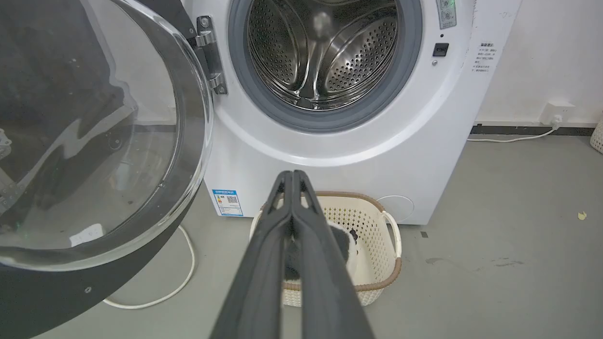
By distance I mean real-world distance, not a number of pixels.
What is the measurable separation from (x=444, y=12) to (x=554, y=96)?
0.968m

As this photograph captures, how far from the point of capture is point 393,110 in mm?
472

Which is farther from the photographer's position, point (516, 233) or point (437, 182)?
point (516, 233)

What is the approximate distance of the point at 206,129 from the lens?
334 mm

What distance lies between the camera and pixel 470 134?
102.9 cm

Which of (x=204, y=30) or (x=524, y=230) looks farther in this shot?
(x=524, y=230)

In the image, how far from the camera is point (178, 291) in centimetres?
56.9

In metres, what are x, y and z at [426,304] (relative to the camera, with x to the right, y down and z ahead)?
(0.282, 0.305, 0.528)

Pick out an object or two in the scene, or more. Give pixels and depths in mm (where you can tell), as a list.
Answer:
- white washing machine (338, 150): 539 mm
- washing machine door (88, 141)

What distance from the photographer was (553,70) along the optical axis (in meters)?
0.843

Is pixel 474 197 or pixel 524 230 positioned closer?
pixel 524 230

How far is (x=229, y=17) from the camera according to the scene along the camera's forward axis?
1.288ft

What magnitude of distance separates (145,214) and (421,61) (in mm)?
496

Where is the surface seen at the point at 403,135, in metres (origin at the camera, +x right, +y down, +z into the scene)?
(0.212, -0.070, 0.492)

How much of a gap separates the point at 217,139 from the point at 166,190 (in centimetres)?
22.3

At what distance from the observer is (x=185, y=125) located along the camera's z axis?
1.109ft

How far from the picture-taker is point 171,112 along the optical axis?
0.322m

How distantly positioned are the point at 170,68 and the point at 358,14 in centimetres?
32.5
